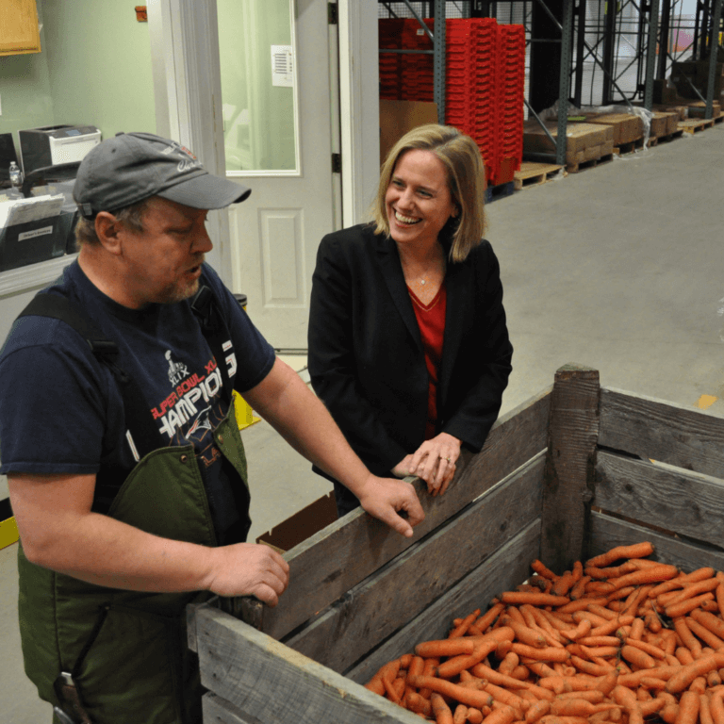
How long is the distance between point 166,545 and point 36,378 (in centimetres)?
33

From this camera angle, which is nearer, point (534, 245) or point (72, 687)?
point (72, 687)

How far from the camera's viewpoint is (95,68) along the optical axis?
14.9 feet

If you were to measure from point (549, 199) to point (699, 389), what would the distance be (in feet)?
18.8

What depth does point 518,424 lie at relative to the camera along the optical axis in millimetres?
2275

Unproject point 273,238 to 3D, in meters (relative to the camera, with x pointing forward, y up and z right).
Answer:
(5.55, 0.82, -0.59)

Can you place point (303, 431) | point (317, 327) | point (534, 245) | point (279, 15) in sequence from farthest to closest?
point (534, 245)
point (279, 15)
point (317, 327)
point (303, 431)

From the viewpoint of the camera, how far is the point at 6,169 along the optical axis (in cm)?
420

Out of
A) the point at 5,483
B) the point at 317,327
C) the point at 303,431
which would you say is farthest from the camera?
the point at 5,483

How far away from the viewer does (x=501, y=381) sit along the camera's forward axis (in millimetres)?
2219

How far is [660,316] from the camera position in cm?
637

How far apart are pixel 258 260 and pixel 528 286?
2.62 m

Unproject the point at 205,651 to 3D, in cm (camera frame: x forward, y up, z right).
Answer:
(143, -50, -27)

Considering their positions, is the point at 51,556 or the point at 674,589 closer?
the point at 51,556

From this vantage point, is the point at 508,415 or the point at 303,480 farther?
the point at 303,480

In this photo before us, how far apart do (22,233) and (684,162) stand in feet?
36.8

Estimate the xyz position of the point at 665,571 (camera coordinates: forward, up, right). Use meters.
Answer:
(2.34, -0.59, 0.85)

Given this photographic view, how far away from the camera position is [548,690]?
200 cm

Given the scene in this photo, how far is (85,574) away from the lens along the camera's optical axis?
1306 millimetres

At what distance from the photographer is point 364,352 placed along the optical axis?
213 cm

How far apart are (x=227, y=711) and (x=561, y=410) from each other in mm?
1350

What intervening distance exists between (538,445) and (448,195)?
2.61 ft

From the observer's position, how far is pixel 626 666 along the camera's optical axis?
211 cm
